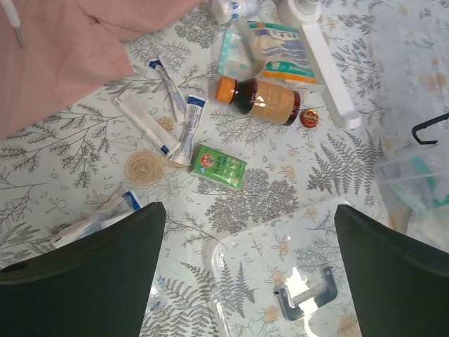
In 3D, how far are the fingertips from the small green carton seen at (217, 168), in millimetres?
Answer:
195
